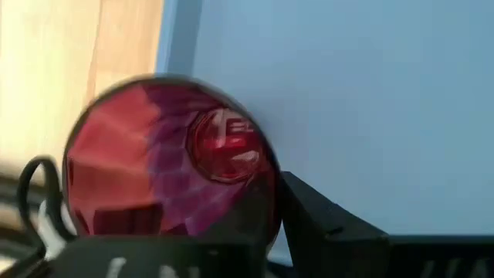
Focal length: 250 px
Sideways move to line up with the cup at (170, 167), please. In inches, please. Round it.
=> left by 2 inches
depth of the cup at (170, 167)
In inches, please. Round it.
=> approx. 4 inches
